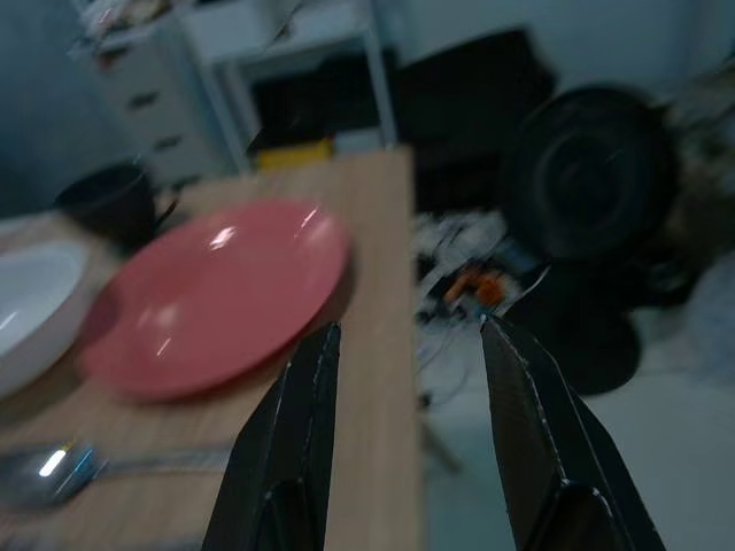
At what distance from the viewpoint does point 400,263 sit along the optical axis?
0.369 m

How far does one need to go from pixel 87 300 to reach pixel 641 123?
90.2 cm

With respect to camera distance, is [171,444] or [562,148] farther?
[562,148]

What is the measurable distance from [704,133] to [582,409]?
3.965ft

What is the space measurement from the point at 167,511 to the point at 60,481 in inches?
3.04

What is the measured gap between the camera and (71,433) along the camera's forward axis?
1.043 feet

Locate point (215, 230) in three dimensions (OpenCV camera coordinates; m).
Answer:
(-0.149, -0.042, 0.443)

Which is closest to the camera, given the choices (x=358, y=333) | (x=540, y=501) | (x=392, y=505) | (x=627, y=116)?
(x=540, y=501)

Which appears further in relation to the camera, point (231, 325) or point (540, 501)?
point (231, 325)

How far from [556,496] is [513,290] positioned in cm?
135.3

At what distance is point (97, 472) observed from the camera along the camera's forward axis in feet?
0.939

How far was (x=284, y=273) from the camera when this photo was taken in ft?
1.267

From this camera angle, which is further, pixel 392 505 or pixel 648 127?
pixel 648 127

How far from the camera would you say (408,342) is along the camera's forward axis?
1.014ft

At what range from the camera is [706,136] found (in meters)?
1.012

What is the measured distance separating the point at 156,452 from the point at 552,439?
28.0 cm

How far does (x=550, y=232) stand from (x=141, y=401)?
2.685 feet

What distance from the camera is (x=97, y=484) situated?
0.922 ft

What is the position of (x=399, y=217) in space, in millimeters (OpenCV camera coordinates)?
(23, -51, 415)

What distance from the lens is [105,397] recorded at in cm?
33.6

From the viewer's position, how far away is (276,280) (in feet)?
1.258

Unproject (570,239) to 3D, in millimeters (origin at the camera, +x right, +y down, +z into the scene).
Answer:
(389, -70, 925)

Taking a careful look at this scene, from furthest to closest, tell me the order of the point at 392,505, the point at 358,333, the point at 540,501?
1. the point at 358,333
2. the point at 392,505
3. the point at 540,501
